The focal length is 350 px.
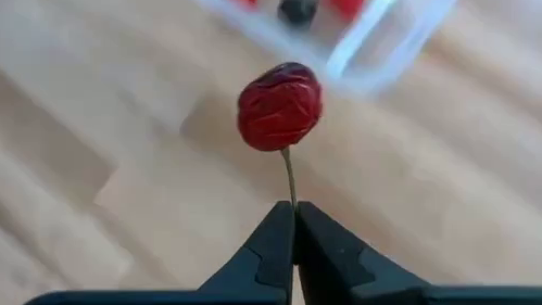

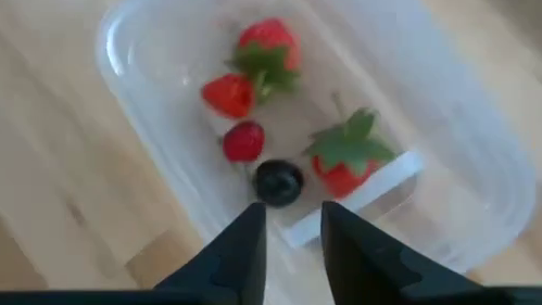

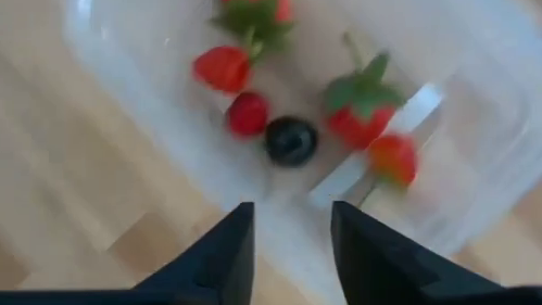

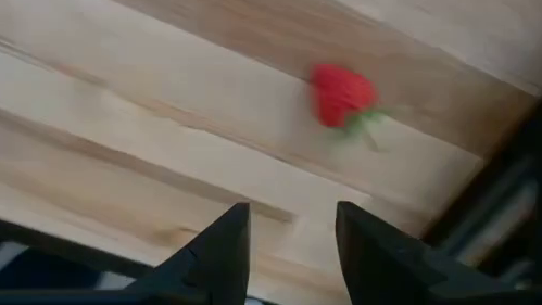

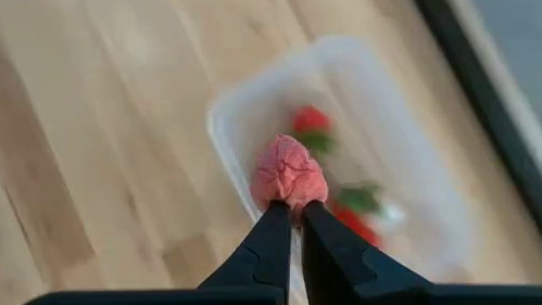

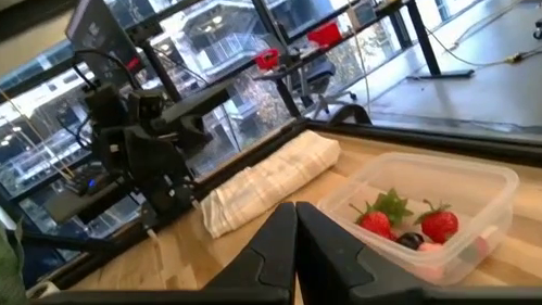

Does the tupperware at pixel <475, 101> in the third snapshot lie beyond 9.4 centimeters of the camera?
yes
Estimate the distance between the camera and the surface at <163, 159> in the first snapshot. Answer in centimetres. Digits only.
24.1
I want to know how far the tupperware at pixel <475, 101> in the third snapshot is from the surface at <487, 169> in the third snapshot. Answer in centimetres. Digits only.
3.5
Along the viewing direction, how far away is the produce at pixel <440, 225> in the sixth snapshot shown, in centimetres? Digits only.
31.8
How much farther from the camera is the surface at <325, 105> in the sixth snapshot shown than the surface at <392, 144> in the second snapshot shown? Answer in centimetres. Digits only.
342.5
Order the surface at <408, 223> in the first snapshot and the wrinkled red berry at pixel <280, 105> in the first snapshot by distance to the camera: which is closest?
wrinkled red berry at pixel <280, 105> in the first snapshot
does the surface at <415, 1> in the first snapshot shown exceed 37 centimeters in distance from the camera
no
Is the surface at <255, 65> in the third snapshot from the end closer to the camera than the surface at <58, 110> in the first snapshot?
yes
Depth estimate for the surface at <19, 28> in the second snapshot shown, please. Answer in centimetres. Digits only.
22.2
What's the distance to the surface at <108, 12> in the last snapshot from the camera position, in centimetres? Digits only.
124.4
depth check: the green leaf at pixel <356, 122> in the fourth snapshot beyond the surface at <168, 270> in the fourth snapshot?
yes
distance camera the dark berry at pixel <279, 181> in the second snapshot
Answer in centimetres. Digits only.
18.5
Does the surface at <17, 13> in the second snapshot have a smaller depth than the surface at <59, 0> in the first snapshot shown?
yes
